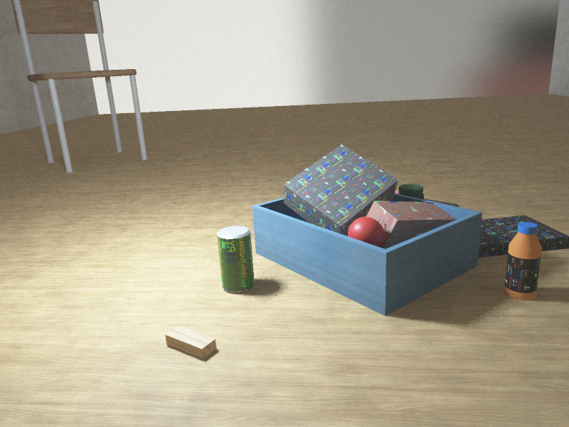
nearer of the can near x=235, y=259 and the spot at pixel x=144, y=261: the can near x=235, y=259
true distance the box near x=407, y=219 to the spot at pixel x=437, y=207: 6.6 inches
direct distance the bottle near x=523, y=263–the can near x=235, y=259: 20.6 inches
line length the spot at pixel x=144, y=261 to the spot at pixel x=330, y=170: 19.4 inches
